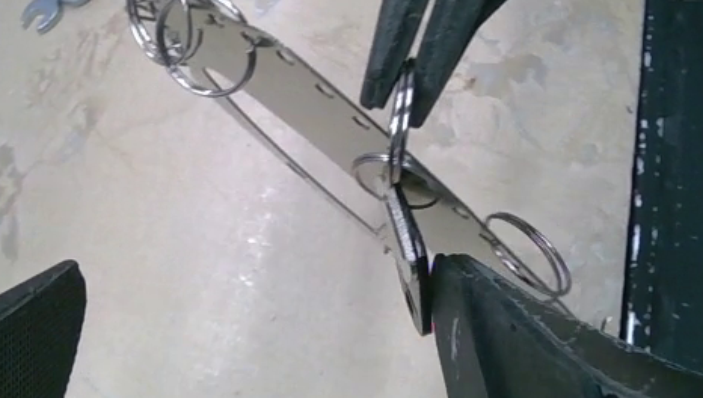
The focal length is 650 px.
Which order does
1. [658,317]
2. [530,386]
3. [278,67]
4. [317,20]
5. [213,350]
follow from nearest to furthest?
[530,386] → [278,67] → [658,317] → [213,350] → [317,20]

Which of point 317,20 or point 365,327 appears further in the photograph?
point 317,20

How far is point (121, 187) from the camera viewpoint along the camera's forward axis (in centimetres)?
41.6

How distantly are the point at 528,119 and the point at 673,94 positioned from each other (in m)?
0.079

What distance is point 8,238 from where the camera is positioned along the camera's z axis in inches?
16.42

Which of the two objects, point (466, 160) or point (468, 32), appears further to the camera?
point (466, 160)

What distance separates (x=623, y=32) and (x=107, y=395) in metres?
0.371

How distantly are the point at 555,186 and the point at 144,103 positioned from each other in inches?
10.80

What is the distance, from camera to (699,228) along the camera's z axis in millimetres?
343

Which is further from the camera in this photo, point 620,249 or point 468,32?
point 620,249

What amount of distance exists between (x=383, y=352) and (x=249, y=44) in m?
0.245

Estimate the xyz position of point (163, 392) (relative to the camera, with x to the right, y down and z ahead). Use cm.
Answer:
(-10.6, 10.8, 36.1)

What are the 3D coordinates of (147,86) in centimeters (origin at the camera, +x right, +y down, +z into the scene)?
(-14.6, -8.0, 44.5)

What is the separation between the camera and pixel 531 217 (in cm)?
36.4

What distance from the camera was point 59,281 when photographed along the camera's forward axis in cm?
12.6

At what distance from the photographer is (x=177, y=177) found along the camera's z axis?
412mm

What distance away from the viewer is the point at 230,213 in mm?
396

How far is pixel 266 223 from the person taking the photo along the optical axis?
388 millimetres

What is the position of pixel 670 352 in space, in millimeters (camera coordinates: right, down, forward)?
(151, 72, 325)

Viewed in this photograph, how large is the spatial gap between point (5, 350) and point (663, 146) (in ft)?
1.147

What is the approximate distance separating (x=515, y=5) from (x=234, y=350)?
275 millimetres

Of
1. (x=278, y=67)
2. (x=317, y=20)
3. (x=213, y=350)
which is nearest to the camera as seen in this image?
(x=278, y=67)

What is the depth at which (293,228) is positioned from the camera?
38.5 centimetres
